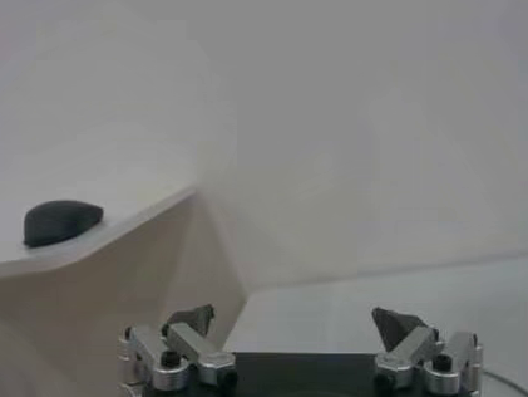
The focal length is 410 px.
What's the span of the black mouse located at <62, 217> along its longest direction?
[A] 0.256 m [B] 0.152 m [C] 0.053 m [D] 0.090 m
[D] 0.090 m
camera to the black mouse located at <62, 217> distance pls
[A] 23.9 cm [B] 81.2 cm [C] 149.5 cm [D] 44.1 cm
[D] 44.1 cm
